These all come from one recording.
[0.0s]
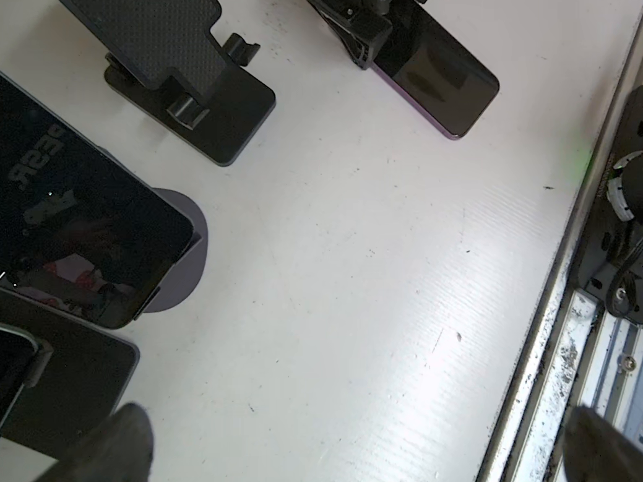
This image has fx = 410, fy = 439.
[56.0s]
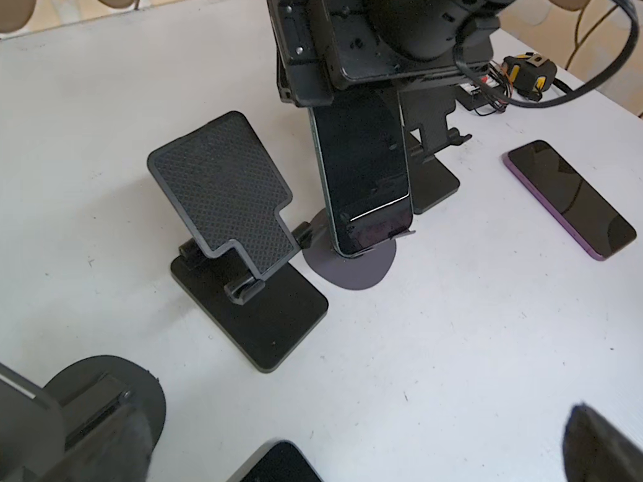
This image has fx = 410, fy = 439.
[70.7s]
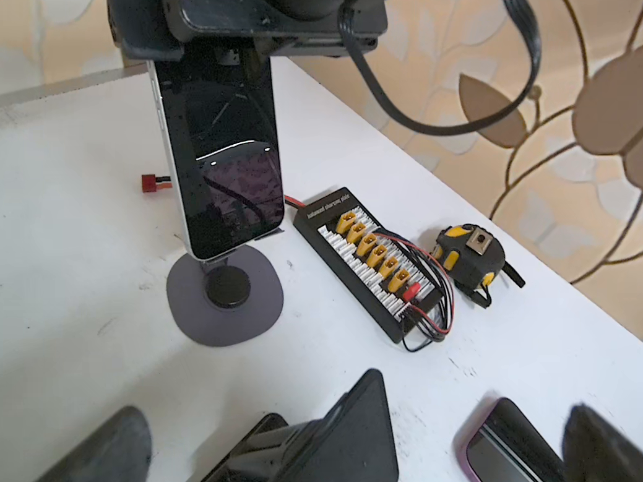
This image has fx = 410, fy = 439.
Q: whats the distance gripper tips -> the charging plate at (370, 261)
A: About 275mm from the charging plate at (370, 261).
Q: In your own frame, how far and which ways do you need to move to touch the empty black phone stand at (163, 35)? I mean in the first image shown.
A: Approximately 112mm to the left, 56mm up and 196mm forward.
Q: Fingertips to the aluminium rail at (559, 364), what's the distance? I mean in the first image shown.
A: It's 286mm.
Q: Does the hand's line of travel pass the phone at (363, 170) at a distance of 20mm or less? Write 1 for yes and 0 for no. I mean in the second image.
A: 0
